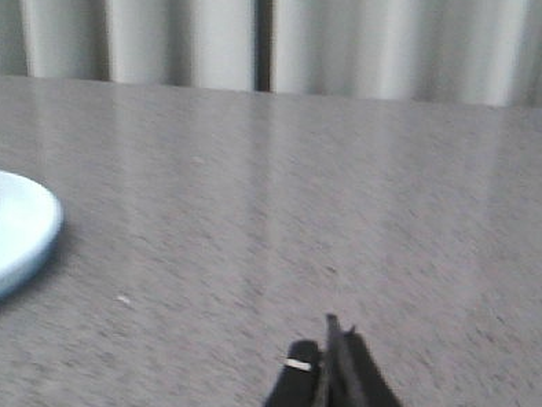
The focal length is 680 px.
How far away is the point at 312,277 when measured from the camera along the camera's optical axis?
0.389 m

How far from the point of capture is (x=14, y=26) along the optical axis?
2.534 ft

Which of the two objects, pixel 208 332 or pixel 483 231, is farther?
pixel 483 231

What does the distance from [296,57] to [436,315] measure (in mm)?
410

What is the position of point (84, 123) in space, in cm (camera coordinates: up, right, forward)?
(7.2, -16.5, 61.9)

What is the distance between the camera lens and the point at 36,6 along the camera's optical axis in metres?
0.729

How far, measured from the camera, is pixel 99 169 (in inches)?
20.69

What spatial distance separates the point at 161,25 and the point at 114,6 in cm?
5.1

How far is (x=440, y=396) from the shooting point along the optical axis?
299mm

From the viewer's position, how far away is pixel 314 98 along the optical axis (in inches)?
27.75

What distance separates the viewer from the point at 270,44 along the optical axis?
2.388 ft

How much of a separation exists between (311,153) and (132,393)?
1.005 feet

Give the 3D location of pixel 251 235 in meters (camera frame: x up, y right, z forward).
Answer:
(-0.021, -0.013, 0.433)

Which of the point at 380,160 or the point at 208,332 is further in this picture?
the point at 380,160

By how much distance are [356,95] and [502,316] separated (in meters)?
0.411

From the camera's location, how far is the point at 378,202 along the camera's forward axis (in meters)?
0.479

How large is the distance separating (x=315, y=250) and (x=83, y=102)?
1.150ft

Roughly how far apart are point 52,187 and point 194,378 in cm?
23.8

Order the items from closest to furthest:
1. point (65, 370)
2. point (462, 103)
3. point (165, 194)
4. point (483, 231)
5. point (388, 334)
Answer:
1. point (65, 370)
2. point (388, 334)
3. point (483, 231)
4. point (165, 194)
5. point (462, 103)

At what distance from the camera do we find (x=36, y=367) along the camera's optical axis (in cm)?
31.9

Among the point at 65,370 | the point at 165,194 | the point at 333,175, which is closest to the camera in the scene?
the point at 65,370

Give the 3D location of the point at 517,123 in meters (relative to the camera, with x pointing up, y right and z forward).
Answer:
(0.079, 0.241, 0.650)
